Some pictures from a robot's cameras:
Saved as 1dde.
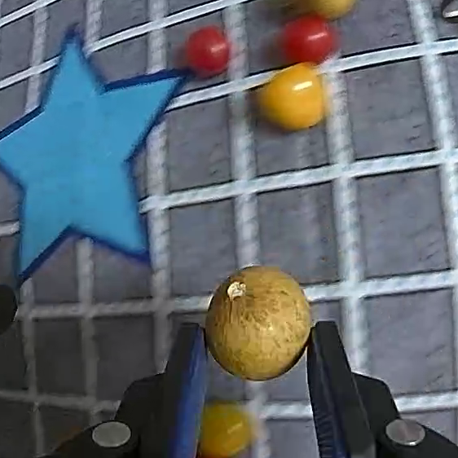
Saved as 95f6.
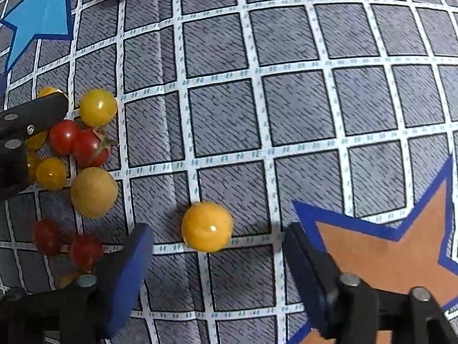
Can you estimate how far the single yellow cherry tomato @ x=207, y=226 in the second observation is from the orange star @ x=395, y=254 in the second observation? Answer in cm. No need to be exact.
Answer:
Straight line: 11 cm.
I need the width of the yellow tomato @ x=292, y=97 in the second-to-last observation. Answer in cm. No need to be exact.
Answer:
About 3 cm, judging by the image.
